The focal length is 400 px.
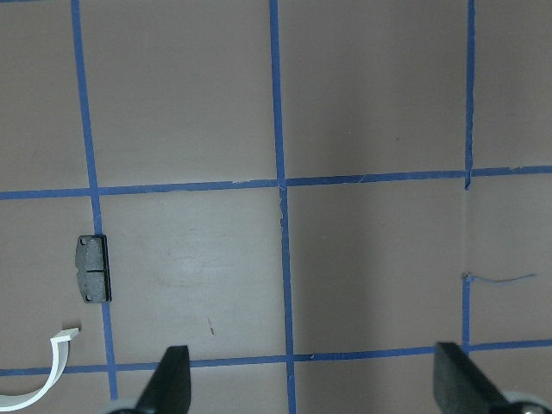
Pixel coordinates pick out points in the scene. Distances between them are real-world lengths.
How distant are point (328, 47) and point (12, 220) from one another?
44.8cm

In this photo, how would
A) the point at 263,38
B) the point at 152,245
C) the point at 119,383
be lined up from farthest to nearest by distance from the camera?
the point at 119,383
the point at 152,245
the point at 263,38

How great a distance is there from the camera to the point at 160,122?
0.494m

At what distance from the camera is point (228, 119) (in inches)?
19.52

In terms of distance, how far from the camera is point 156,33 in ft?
1.554

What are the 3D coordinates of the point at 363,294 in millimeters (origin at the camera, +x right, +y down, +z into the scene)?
(109, 117, 547)

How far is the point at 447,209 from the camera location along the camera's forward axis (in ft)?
1.740

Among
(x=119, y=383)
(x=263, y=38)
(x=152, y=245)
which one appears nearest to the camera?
(x=263, y=38)

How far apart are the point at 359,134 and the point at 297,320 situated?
25.9 centimetres

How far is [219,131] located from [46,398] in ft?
1.450

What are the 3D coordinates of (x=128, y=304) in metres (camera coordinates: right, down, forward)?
(-0.203, 0.127, 0.532)

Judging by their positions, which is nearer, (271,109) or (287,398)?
(271,109)

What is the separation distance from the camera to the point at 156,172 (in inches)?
19.92

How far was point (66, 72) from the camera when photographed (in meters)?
0.479

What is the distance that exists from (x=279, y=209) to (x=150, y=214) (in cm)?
16.3

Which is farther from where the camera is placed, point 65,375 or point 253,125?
point 65,375

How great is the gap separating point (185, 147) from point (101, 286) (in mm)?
211

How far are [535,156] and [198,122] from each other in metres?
0.432

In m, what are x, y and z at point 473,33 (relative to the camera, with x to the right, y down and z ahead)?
(0.230, -0.211, 0.485)

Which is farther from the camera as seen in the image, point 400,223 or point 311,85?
point 400,223

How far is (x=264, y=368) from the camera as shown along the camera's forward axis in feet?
1.826

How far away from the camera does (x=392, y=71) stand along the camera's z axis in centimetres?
49.1

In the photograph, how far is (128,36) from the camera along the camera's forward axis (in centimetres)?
47.3
